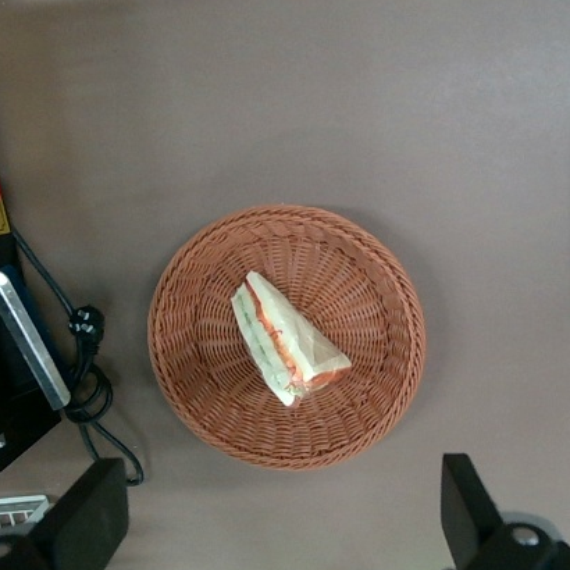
The basket is roughly 11.5 inches across.
Depth-wise, of the basket and the sandwich, the nearer is the sandwich.
The estimated distance from the basket at pixel (205, 399) to the sandwich at pixel (284, 341) is 6.0 inches.
